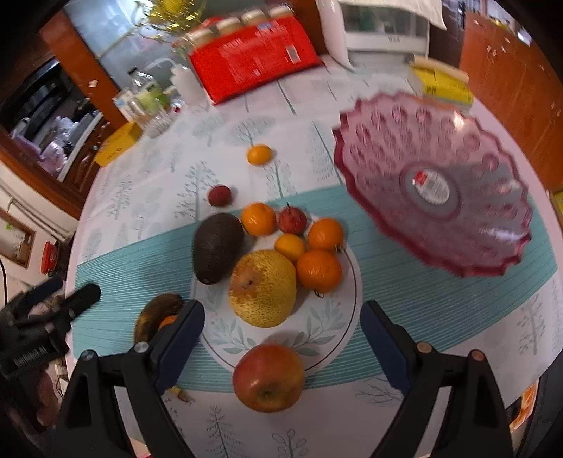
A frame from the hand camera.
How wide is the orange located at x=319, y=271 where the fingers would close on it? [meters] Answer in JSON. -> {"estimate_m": 0.041}
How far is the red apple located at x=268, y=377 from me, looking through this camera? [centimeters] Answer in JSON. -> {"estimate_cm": 14.7}
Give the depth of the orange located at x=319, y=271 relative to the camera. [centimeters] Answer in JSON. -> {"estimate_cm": 18.9}
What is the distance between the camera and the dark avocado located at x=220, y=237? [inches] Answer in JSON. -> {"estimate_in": 8.6}
